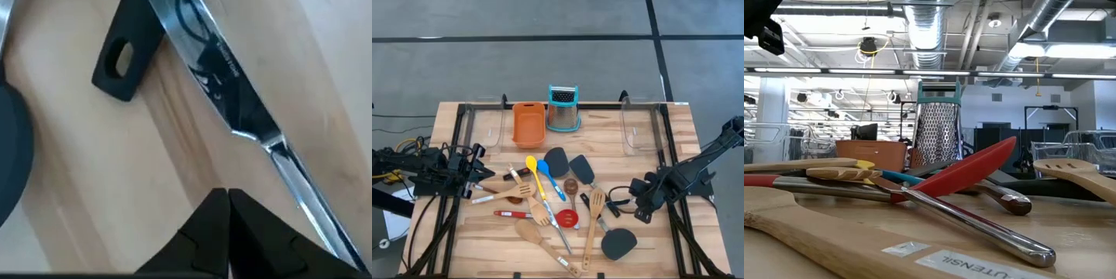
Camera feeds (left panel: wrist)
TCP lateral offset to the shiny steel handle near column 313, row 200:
47 mm to the right
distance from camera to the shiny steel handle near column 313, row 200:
172 mm
